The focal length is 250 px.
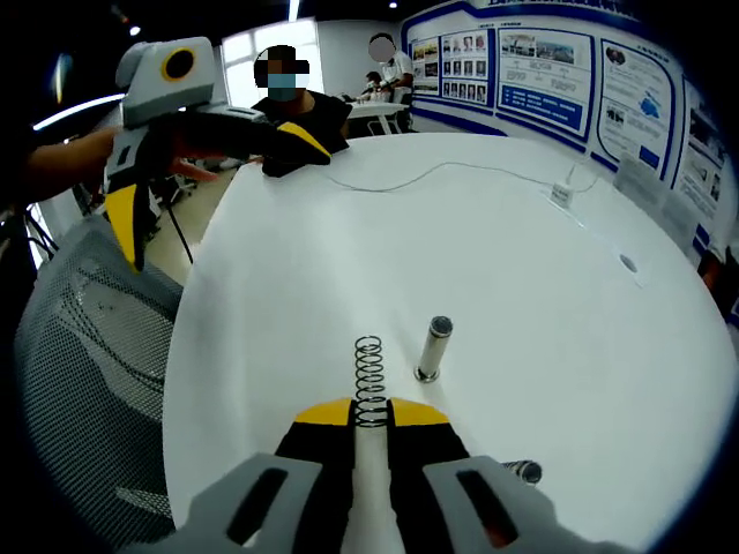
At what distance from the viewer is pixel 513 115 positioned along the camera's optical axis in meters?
1.777

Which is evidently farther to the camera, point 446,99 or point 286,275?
point 446,99

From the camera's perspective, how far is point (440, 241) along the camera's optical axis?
0.828 feet

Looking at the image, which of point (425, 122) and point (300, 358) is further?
point (425, 122)

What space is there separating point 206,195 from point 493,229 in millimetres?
3540

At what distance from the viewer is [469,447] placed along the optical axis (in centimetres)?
11.6

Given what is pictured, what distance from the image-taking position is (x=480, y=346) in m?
0.165

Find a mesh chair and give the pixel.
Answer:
(81, 382)

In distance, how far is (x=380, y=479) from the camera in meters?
0.108

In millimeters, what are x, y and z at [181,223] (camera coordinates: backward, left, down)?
(-2127, 2238, -729)

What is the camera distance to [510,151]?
1.848ft

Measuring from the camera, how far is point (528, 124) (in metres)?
1.652

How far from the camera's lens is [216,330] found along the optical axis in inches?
7.27

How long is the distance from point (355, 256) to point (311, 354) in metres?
0.112

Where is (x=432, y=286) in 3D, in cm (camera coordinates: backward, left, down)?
(-20.8, -5.1, 0.1)

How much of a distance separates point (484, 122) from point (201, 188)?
13.403 ft

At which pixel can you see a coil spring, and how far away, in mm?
[370, 374], 157 mm

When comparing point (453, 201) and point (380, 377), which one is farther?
point (453, 201)

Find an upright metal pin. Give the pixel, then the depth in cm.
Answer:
(435, 350), 12.1 cm

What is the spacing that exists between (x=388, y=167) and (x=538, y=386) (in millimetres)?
420
